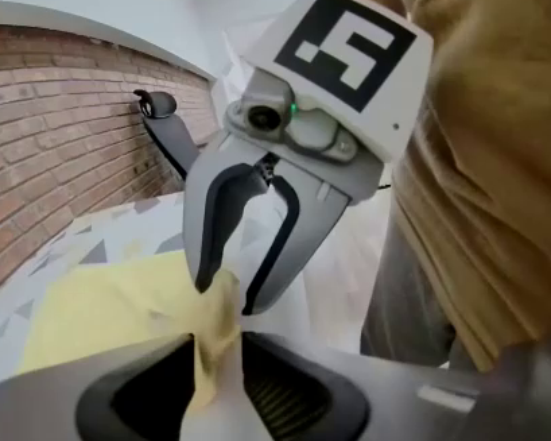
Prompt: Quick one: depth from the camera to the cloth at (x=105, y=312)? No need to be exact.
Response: About 15 cm.

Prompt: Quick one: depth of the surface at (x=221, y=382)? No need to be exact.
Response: About 11 cm.

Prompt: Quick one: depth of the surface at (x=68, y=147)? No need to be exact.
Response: About 42 cm.

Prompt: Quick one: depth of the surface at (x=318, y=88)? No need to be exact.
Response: About 11 cm.

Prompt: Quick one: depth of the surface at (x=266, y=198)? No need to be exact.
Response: About 34 cm.

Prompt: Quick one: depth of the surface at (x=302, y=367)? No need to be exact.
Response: About 5 cm.

